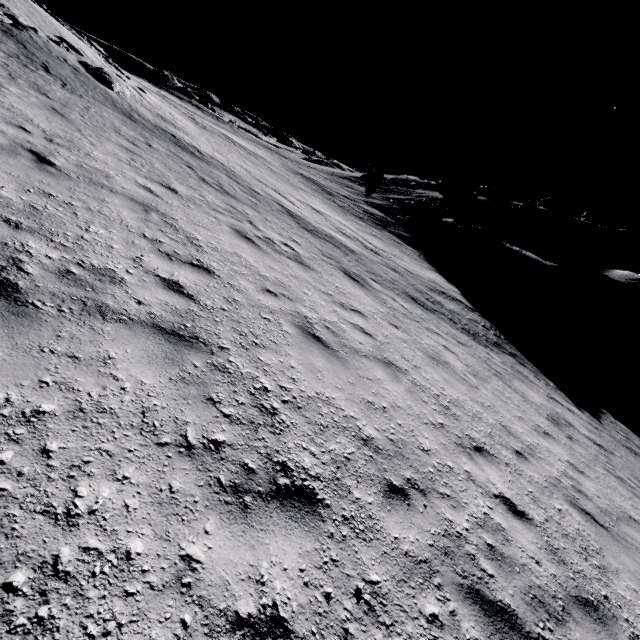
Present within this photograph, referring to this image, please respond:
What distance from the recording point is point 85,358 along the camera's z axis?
2926mm

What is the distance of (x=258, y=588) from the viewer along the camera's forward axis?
2.19 metres

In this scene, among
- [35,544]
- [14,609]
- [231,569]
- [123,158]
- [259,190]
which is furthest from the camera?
[259,190]

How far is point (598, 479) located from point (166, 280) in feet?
33.6

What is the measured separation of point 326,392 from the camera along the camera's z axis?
14.9ft

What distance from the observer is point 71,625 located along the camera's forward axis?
163 cm

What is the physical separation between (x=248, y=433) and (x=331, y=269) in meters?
7.95

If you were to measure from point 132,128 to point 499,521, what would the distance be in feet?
50.1

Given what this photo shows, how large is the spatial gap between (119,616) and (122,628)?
59 millimetres

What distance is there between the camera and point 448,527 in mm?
3645

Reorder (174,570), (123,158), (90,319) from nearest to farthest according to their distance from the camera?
(174,570) → (90,319) → (123,158)

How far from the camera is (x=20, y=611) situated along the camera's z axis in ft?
5.19

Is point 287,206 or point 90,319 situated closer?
point 90,319

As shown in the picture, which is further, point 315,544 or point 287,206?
point 287,206

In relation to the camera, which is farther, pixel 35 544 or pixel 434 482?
pixel 434 482

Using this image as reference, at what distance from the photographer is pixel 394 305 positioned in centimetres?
1112

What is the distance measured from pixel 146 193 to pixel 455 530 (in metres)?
8.28

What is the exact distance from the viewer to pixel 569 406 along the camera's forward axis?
40.7 feet

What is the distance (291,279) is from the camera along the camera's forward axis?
301 inches

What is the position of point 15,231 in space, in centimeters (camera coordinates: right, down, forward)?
(-364, -106, 383)

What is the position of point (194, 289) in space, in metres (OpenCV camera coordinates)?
(-1.93, -0.47, 4.91)

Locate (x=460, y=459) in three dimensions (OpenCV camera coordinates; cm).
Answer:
(220, 218, 500)

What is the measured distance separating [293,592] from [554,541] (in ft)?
14.3
